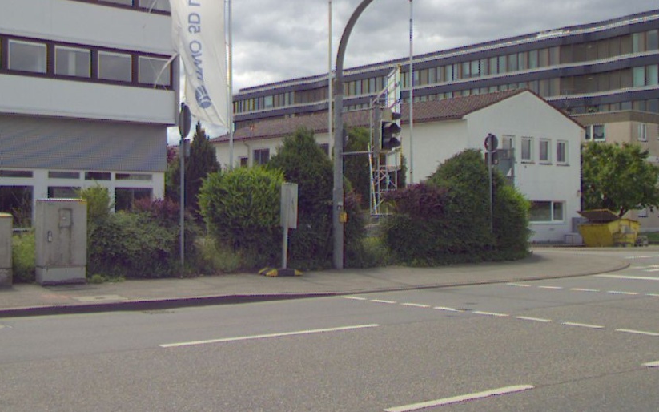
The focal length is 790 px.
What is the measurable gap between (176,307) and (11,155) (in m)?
25.6

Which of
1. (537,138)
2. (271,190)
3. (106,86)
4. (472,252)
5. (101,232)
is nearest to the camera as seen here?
(101,232)

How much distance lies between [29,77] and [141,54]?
817cm

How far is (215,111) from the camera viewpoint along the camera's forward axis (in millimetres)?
18930

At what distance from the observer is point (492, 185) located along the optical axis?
21.3m

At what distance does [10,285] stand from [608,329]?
809 cm

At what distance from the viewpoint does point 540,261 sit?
1931cm

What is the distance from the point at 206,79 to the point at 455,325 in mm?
11307

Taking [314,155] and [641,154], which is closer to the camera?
[314,155]

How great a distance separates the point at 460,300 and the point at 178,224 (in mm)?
5439

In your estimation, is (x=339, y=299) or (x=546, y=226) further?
(x=546, y=226)

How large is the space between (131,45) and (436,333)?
101 feet

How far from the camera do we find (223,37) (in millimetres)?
19027

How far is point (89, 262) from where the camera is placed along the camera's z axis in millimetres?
13573

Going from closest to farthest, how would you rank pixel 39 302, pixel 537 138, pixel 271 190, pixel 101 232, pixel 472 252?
pixel 39 302 < pixel 101 232 < pixel 271 190 < pixel 472 252 < pixel 537 138

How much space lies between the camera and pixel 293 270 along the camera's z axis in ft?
49.8

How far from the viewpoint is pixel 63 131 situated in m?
34.7

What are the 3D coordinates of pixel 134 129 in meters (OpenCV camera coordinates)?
(-9.47, -3.56, 37.28)

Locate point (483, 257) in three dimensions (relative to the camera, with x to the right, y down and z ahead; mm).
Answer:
(3495, 1153, 19431)

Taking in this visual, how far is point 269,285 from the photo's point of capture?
42.5 feet

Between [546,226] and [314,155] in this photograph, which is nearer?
[314,155]

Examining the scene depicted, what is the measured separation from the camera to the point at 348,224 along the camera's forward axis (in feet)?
57.1

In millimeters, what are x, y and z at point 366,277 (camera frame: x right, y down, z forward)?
(626, 1271, 15071)
